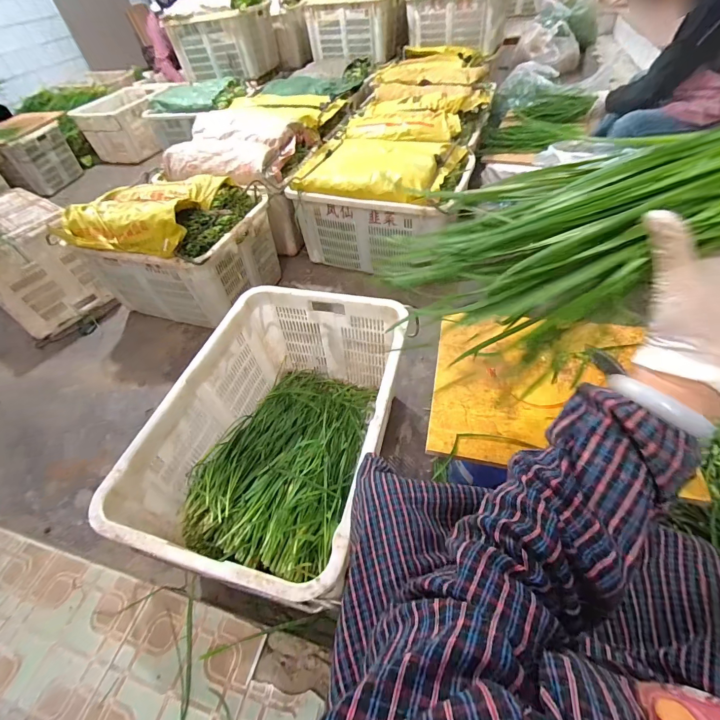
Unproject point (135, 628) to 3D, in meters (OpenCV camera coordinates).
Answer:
(-0.412, 0.492, 0.655)

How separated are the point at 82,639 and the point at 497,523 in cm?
82.7

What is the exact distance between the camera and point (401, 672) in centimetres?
18.7

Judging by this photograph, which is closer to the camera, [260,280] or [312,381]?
[312,381]

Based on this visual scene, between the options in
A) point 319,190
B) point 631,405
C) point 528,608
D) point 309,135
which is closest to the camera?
point 528,608

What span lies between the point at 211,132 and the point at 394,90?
104.0cm

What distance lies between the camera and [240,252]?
130.4cm

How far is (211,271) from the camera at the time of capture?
1.198 m

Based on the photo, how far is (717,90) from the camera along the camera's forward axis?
4.623 feet

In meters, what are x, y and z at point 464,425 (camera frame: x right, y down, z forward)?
(0.187, 0.118, 0.638)

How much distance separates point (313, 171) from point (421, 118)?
559 mm

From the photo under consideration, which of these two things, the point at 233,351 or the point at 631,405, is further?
the point at 233,351

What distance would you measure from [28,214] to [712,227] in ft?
7.319

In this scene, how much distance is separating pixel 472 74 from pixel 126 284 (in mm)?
2159

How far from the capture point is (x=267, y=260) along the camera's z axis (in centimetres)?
148.6

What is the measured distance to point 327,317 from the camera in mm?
1030

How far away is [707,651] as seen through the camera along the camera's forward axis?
37.0 centimetres

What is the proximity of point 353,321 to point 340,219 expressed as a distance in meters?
0.628

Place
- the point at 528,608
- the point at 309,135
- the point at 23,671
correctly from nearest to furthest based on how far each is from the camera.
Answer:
the point at 528,608 < the point at 23,671 < the point at 309,135

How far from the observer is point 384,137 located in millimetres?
1587

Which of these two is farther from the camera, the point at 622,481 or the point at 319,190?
the point at 319,190

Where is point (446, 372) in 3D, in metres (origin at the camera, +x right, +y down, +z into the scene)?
(0.176, 0.025, 0.728)

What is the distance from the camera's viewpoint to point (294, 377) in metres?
1.220
